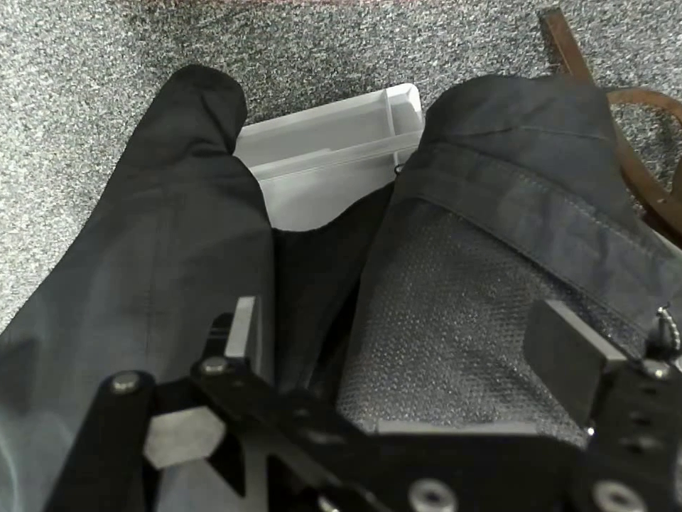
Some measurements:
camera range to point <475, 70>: 0.837 m
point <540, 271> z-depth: 0.236 m
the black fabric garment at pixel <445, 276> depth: 0.240 m
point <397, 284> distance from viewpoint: 0.242 m
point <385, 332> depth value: 0.231 m
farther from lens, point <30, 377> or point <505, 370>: point <30, 377>
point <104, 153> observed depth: 0.933 m
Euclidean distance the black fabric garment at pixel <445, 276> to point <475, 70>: 0.698 m
